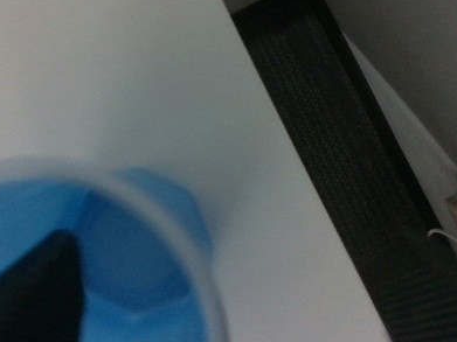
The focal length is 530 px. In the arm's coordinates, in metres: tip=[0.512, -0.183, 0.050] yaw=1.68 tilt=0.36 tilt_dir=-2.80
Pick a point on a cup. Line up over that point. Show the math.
Cup: at (7, 228)
Where the gripper would land: (237, 233)
Gap right in the image ≈ -0.080 m
Gap up in the image ≈ 0.000 m
Image right, in the arm's axes = (cos(yaw), sin(yaw)) = (cos(1.68), sin(1.68)) = (-0.109, 0.994)
Image up, in the arm's axes = (-sin(yaw), cos(yaw)) = (-0.994, -0.109)
Move = gap right · image right + gap up · image up = -0.080 · (-0.109, 0.994) + 0.000 · (-0.994, -0.109) = (0.009, -0.080) m
Goal = tip + move = (0.512, -0.183) + (0.009, -0.080) = (0.521, -0.263) m
Distance to move = √(0.009² + (-0.080)²) = 0.081 m
Lined up before moving (within 0.02 m)? 0.081 ≥ 0.02, so no
